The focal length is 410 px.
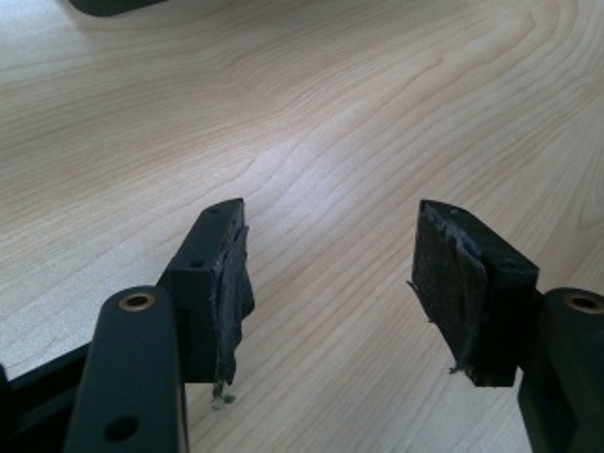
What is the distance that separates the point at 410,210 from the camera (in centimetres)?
19.7

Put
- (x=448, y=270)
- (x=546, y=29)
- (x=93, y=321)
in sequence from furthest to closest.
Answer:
(x=546, y=29)
(x=93, y=321)
(x=448, y=270)

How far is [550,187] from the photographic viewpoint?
24.1 cm

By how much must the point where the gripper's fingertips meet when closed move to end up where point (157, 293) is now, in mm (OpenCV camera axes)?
(-33, 10, -39)

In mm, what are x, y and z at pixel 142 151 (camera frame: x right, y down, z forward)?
(-64, -30, 163)

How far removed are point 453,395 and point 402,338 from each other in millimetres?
29

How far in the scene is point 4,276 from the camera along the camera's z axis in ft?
0.417

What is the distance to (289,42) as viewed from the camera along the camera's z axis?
0.220m

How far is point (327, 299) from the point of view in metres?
0.162

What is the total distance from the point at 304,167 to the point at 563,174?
0.557ft

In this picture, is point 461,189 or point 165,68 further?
point 461,189

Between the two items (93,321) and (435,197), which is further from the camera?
(435,197)

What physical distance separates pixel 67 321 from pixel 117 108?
3.49 inches

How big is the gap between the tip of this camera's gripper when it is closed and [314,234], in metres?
0.061

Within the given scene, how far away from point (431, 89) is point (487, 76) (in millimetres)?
55

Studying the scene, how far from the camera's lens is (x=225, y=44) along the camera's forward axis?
204mm

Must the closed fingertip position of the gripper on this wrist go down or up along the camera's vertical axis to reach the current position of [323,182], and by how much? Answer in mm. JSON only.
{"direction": "up", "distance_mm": 22}

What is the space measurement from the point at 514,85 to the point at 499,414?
211mm

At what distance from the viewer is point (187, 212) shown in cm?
15.8

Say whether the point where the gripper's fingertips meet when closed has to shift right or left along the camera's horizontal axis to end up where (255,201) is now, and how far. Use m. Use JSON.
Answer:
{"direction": "left", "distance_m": 0.026}

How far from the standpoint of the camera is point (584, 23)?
0.355 meters

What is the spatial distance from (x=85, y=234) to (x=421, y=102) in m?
0.187

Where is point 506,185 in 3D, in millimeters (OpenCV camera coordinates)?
(113, -22, 228)

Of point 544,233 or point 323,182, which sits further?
point 544,233

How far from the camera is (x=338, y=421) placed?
143 millimetres

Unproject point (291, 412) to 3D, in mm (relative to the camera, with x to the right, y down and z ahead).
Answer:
(-4, 63, 139)

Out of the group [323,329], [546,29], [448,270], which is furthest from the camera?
[546,29]
